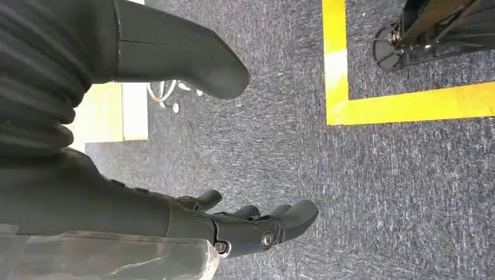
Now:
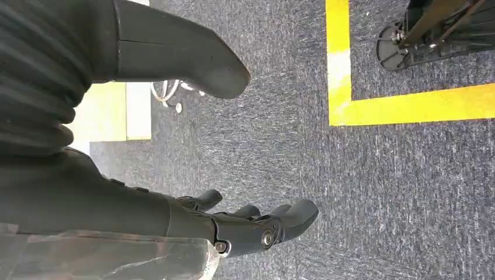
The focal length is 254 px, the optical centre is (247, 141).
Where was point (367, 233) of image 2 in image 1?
[365, 229]
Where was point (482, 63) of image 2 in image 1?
[475, 63]
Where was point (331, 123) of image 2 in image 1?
[328, 123]
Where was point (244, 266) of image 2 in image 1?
[244, 265]
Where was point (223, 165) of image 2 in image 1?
[222, 165]
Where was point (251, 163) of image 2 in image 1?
[250, 162]
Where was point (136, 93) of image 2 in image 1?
[133, 93]
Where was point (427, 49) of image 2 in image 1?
[422, 49]
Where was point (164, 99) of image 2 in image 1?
[161, 99]
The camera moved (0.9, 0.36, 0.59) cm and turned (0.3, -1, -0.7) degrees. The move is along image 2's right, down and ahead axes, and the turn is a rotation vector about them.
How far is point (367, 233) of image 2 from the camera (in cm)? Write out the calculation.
Match in image 1: (365, 229)
Lens distortion: small
Corrected for the turn = (365, 229) rotated by (-0.3, 1, 0.7) degrees = (370, 233)
Disparity in x = 370 - 367 = 3 px, too small to triangulate
Depth ≈ 59.8 cm
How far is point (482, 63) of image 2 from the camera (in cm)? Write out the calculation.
Match in image 1: (475, 63)
Lens distortion: small
Corrected for the turn = (475, 63) rotated by (-0.3, 1, 0.7) degrees = (484, 66)
Disparity in y = 66 - 63 = 3 px, too small to triangulate
Depth ≈ 44.5 cm
